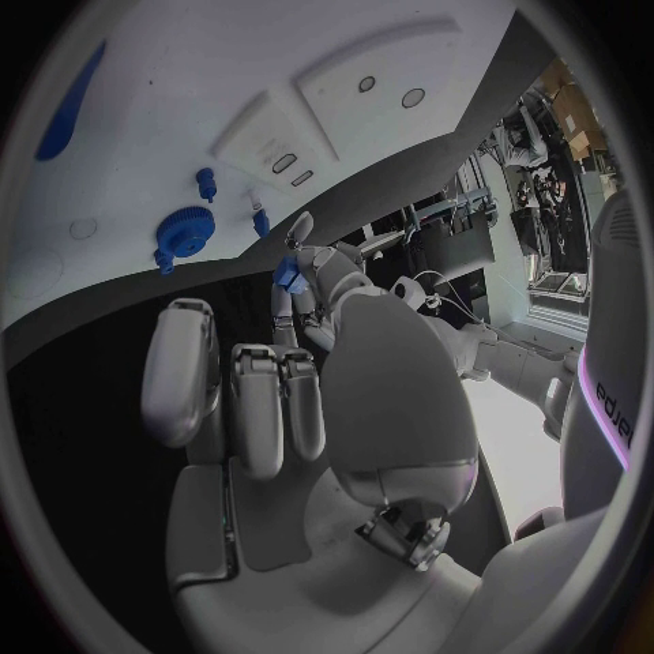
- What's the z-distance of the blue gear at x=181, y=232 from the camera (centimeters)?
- 13.1 cm
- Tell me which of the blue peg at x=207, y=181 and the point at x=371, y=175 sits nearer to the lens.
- the blue peg at x=207, y=181
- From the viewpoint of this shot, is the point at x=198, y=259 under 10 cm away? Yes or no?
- no
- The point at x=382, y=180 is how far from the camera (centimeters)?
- 27.3 cm
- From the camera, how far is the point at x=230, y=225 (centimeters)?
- 19.9 cm
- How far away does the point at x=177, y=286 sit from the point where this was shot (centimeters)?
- 27.3 cm
